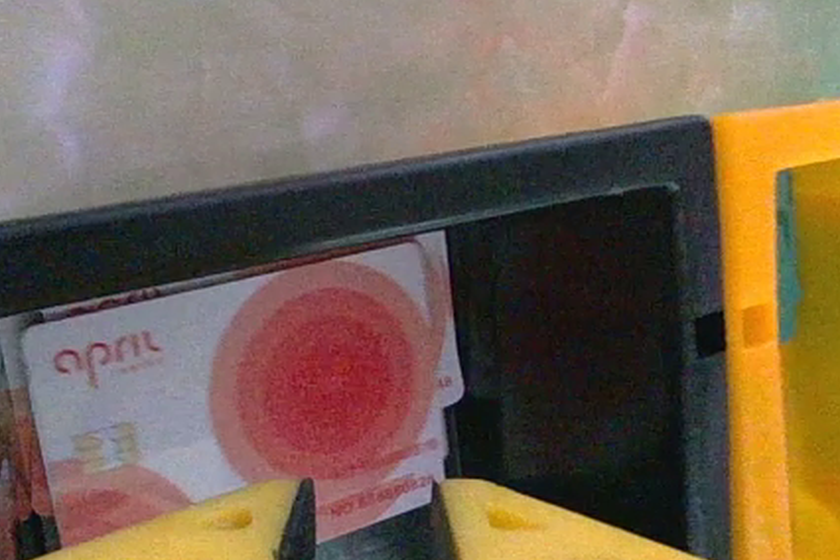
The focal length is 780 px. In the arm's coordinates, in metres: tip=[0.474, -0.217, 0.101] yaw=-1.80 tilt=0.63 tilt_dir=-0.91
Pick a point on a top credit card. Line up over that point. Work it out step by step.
Top credit card: at (304, 373)
Spot straight below the gripper: (230, 356)
Error right in the image ≈ 0.017 m
Error up in the image ≈ -0.005 m
Image right, in the arm's axes = (cos(yaw), sin(yaw)) = (cos(-1.80), sin(-1.80)) = (-0.227, -0.974)
Image up, in the arm's axes = (-sin(yaw), cos(yaw)) = (0.974, -0.227)
Move = error right × image right + error up × image up = 0.017 × (-0.227, -0.974) + (-0.005) × (0.974, -0.227) = (-0.009, -0.015) m
New position = tip + move = (0.474, -0.217) + (-0.009, -0.015) = (0.465, -0.232) m
Length of the move = √((-0.009)² + (-0.015)²) = 0.017 m
Lined up before the move (within 0.02 m)? 0.017 < 0.02, so yes
